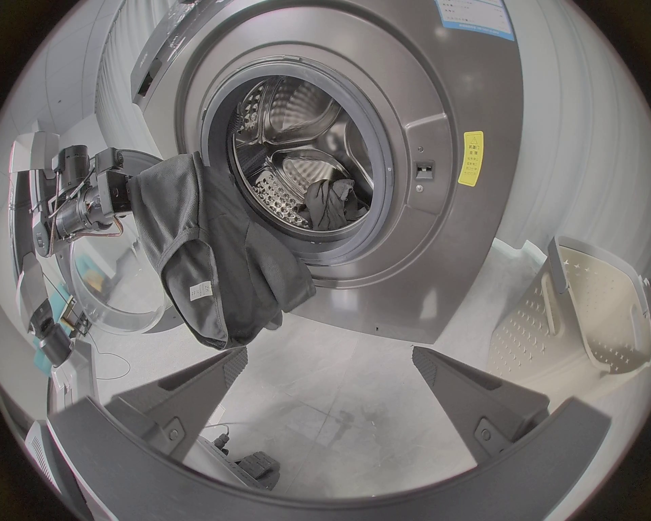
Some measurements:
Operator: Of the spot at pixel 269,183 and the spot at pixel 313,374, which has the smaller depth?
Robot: the spot at pixel 313,374
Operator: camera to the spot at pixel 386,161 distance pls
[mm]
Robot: 165 mm
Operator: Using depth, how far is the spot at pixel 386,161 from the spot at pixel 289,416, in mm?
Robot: 599 mm
